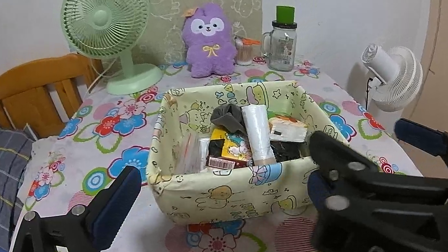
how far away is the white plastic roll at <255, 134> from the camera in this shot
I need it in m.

~0.217 m

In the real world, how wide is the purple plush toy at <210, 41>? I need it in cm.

~13.4 cm

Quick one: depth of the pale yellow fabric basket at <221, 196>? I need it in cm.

~16.4 cm

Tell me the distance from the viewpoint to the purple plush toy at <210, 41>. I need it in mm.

~505 mm

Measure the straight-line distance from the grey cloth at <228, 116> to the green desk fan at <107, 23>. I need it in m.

~0.323 m

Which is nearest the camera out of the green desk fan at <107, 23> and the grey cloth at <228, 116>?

the grey cloth

